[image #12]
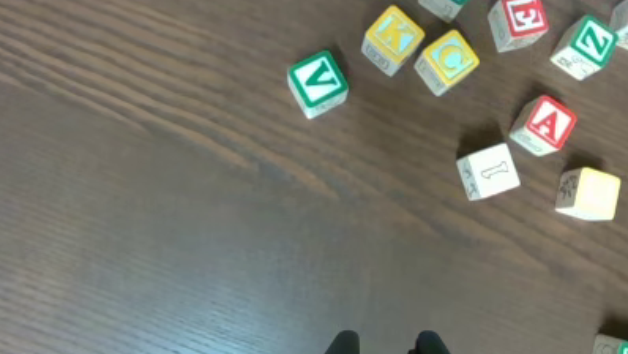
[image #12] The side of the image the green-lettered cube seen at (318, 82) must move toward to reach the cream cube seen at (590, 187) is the right.
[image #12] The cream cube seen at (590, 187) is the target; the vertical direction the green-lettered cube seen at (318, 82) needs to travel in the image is down.
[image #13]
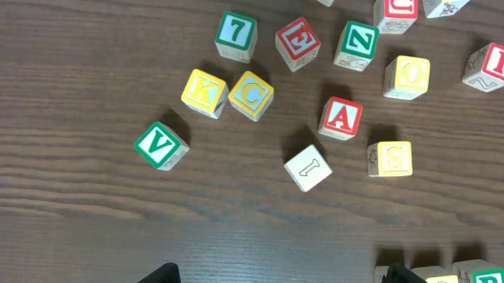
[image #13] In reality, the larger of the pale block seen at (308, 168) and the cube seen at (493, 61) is the cube.
